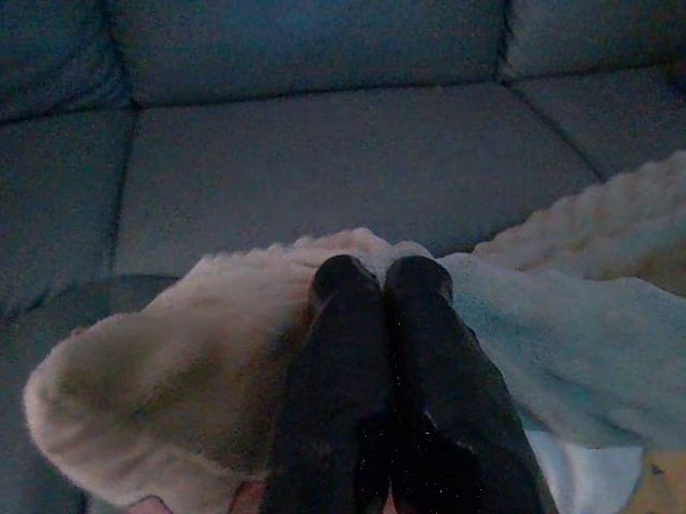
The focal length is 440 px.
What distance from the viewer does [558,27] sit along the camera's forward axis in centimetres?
58.6

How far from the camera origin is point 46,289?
1.162 feet

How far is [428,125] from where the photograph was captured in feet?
1.684

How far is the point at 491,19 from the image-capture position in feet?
1.886

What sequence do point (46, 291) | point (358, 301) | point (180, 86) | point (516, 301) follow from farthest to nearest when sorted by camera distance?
point (180, 86) → point (46, 291) → point (516, 301) → point (358, 301)

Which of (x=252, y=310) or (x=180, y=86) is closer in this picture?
(x=252, y=310)

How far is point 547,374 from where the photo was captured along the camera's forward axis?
0.098 meters

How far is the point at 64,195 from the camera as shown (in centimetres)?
42.5

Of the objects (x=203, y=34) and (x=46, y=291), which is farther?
(x=203, y=34)

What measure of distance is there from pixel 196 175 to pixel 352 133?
0.178 meters

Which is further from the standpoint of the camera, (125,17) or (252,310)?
(125,17)

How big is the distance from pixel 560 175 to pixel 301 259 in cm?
43.5

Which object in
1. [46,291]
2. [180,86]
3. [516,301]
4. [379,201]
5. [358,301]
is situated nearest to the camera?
[358,301]

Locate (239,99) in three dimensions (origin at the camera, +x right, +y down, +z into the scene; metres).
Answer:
(-0.135, -0.198, 0.545)

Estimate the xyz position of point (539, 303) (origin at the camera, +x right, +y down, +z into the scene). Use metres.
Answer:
(0.045, 0.011, 0.101)

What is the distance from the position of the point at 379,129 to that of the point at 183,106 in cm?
24.5

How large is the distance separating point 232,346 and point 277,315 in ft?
0.043

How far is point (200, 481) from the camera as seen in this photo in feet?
0.265

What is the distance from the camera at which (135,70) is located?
0.521 meters

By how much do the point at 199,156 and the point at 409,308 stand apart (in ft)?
1.466

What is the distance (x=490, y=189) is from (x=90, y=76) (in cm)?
47.7

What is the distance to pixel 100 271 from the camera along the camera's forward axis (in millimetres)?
371

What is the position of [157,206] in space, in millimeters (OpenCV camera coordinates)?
(-186, -49, 422)
